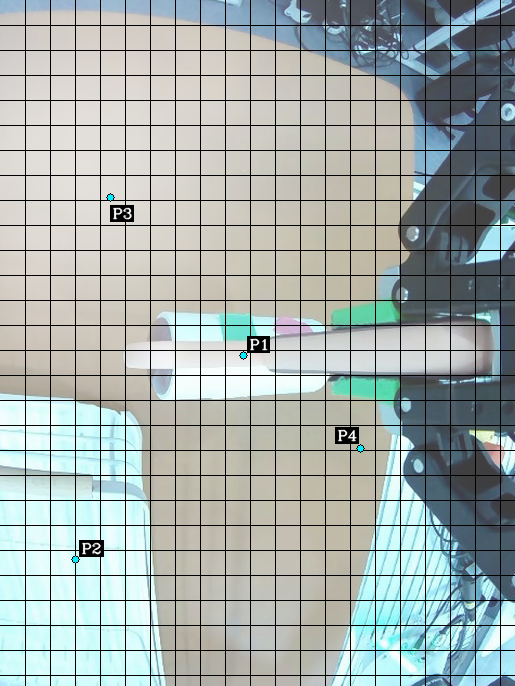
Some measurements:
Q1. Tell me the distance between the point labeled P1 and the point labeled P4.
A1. 291 mm

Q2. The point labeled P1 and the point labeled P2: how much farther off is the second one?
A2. 146 mm

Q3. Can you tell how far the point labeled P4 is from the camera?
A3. 411 mm

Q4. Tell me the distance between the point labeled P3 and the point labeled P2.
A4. 342 mm

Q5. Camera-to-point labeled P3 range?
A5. 304 mm

